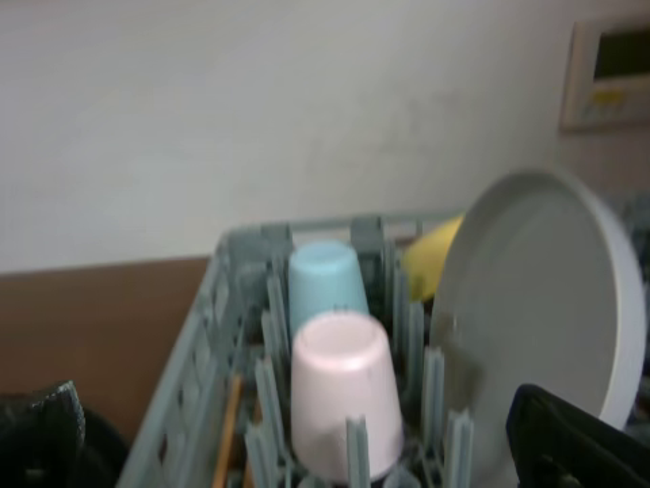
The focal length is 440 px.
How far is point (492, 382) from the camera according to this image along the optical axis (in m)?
0.300

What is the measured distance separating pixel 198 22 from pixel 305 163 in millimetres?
218

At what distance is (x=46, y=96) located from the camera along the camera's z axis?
0.543m

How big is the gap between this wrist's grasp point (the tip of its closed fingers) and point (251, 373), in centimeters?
30.4

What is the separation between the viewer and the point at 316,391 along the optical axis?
0.252 m

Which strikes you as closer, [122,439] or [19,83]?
[122,439]

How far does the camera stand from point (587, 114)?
1.906 ft

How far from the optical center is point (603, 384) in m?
0.194

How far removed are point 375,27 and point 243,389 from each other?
1.441 ft

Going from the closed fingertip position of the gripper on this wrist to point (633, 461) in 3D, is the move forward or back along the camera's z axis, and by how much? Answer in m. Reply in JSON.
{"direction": "back", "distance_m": 0.029}

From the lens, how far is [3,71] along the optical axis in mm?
528

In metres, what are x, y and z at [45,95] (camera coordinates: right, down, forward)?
(-0.366, -0.194, 0.542)

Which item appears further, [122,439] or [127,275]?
[127,275]

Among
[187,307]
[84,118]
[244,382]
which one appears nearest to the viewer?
[244,382]

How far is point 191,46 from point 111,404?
419 millimetres

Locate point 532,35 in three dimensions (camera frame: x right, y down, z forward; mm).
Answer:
(250, -252, 549)

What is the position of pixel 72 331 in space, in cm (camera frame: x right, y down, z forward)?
(-29.4, 10.2, 48.8)

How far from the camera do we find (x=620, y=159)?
61.9cm

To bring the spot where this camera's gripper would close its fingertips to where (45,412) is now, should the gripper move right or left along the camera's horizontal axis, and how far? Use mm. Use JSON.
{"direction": "left", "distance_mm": 45}

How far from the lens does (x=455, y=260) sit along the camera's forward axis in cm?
34.3

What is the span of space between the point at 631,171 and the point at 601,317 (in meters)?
0.522

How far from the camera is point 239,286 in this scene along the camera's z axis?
18.20 inches

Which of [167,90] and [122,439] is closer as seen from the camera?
[122,439]

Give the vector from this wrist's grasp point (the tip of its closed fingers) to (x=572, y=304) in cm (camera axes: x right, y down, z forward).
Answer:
(13.5, -0.3, 14.2)

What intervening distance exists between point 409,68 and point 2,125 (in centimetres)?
54.3

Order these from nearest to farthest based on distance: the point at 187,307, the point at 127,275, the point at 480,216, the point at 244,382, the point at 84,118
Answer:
1. the point at 480,216
2. the point at 244,382
3. the point at 187,307
4. the point at 84,118
5. the point at 127,275

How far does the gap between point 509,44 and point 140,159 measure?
1.626ft
